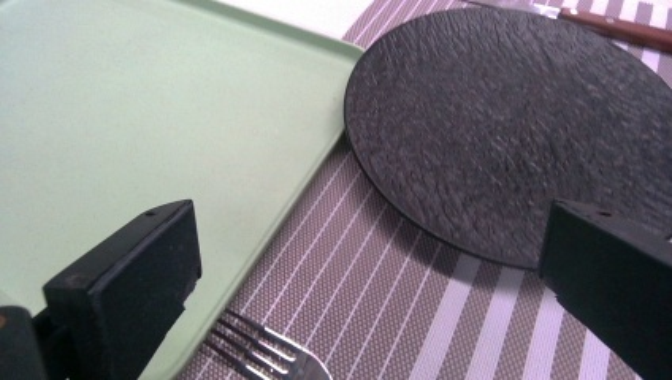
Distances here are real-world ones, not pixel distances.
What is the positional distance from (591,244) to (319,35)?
0.253 metres

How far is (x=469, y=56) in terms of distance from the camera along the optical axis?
25.3 centimetres

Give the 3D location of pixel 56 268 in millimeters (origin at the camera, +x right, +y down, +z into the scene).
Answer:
(-158, 45, 194)

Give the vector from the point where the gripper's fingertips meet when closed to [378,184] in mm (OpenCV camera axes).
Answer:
(15, -9, 78)

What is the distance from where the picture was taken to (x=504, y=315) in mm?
175

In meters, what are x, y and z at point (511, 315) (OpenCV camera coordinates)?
(0.090, 0.065, 0.175)

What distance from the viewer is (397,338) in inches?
6.75

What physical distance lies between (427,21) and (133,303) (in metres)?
0.270

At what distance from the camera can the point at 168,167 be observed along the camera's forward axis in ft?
0.747

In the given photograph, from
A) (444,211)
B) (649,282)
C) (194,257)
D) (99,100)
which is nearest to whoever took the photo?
(649,282)

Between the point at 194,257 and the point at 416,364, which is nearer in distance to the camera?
the point at 194,257

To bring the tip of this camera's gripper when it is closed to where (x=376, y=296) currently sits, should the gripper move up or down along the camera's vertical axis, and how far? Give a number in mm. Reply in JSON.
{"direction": "down", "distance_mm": 50}

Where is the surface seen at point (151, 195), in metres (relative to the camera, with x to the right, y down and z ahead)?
(-0.116, 0.004, 0.217)

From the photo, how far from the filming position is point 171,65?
278mm

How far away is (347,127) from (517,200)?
107mm

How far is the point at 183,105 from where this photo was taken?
256 mm

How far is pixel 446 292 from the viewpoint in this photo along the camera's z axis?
18.2 centimetres

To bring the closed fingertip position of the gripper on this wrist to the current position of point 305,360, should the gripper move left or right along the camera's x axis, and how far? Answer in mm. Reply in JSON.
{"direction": "left", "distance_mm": 24}

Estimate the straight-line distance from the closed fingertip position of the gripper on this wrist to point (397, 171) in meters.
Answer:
0.093

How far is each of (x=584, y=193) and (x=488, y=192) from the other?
5.5 centimetres

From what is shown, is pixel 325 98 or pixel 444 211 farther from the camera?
pixel 325 98

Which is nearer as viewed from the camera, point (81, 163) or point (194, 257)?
point (194, 257)

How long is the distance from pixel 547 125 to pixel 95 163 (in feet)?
0.988

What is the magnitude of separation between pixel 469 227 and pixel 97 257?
165mm

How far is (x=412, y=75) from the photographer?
0.795ft

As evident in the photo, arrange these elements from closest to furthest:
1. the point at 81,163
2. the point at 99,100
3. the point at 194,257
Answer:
the point at 194,257 < the point at 81,163 < the point at 99,100

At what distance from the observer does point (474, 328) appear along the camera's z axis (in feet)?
0.566
